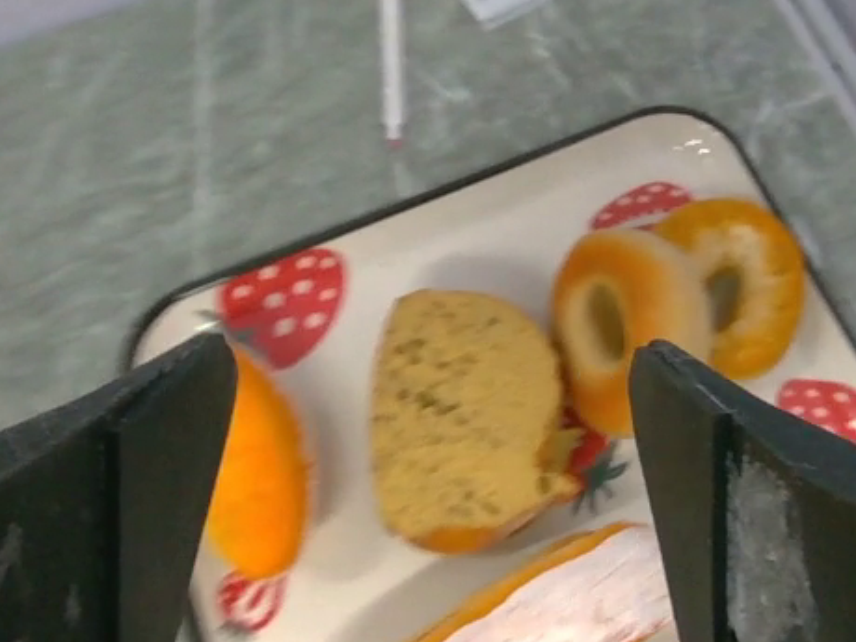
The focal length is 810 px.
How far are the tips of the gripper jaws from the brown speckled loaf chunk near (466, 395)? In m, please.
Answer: 0.224 metres from the fingertips.
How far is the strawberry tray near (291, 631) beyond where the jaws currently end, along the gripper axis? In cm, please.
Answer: 2.8 centimetres.
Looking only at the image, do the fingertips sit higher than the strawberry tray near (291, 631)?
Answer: Yes.
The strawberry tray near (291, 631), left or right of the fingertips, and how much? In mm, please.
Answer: Should be 75 millimetres left.
